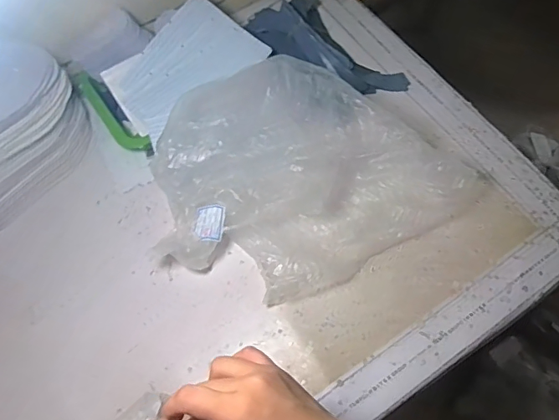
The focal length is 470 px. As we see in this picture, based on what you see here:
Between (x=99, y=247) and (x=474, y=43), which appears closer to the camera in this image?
(x=99, y=247)

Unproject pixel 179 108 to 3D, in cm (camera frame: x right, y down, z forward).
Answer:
(-13.5, -13.8, 67.3)

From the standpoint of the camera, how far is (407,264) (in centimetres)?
66.4

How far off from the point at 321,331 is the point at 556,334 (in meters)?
1.050

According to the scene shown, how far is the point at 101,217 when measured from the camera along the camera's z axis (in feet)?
2.487

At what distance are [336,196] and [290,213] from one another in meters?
0.075

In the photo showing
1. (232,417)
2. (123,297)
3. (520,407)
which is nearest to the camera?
(232,417)

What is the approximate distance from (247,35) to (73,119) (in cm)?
31.2

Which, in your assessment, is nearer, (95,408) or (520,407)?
(95,408)

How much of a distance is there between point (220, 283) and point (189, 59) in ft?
1.219

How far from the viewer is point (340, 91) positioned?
678 mm

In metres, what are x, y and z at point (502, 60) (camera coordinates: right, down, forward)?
(1.099, -0.733, 2.261)

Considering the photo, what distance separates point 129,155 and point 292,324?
0.394 metres

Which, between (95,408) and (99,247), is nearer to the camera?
(95,408)

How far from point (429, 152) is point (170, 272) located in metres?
0.413

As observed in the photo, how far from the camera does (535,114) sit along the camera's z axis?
2223 millimetres

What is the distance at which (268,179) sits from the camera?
0.660 m

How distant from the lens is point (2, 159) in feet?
2.317

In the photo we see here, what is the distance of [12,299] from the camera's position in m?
0.708

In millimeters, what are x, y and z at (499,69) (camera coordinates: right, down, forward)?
(1091, -697, 2278)

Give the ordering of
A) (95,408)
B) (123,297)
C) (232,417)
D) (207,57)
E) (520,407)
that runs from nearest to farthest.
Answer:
(232,417) → (95,408) → (123,297) → (207,57) → (520,407)

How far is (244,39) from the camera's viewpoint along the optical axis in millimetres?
806

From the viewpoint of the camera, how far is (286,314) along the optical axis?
645 mm
